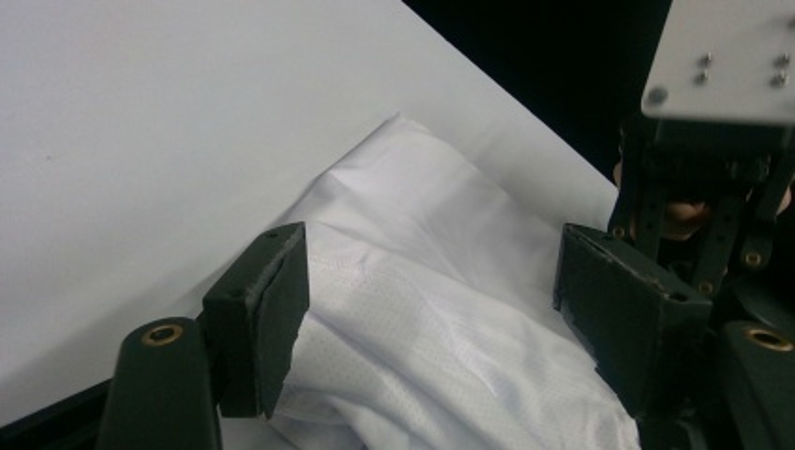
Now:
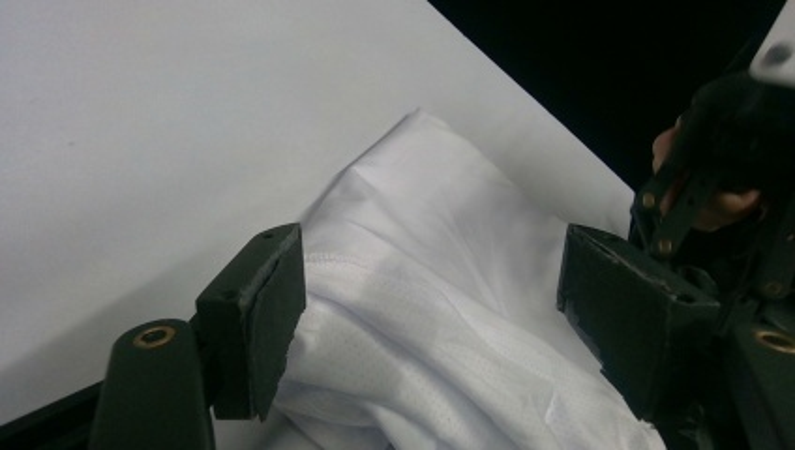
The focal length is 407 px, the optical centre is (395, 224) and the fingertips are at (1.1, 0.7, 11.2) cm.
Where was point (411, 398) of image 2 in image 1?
[390, 401]
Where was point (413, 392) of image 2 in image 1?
[392, 396]
